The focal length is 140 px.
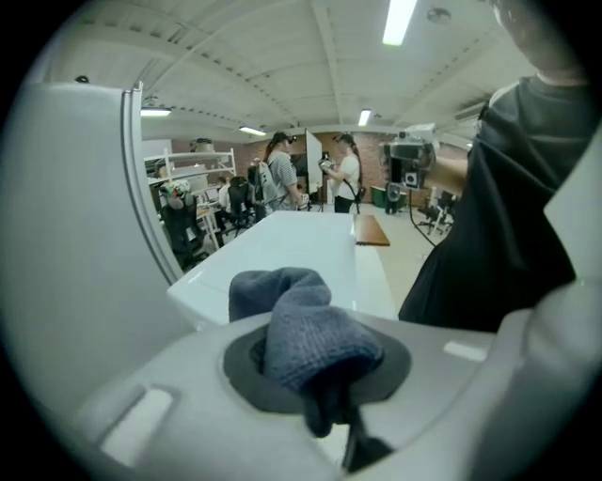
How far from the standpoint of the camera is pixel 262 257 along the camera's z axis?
0.895 ft

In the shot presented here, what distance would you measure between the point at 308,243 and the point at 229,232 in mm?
2916

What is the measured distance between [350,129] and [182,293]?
500.6 cm

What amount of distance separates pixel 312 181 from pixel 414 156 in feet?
6.116

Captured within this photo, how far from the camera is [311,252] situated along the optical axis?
0.287 metres

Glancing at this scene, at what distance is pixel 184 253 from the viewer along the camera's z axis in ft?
4.738

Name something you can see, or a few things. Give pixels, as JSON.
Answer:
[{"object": "cloth", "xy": [306, 330]}]

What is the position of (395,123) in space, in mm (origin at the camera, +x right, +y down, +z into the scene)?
(2477, -3188, 2850)

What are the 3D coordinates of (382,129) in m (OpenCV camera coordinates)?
(2.277, -3.264, 3.262)

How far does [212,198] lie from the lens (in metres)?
2.514

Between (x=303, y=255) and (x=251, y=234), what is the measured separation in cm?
17.2

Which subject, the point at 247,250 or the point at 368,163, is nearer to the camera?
the point at 247,250

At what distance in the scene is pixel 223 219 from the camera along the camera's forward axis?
2717mm

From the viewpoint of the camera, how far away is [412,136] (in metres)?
0.231

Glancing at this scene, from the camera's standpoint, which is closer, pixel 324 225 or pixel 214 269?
pixel 214 269

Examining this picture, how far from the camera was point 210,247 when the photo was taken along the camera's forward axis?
2.227 meters

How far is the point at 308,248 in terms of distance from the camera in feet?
0.984
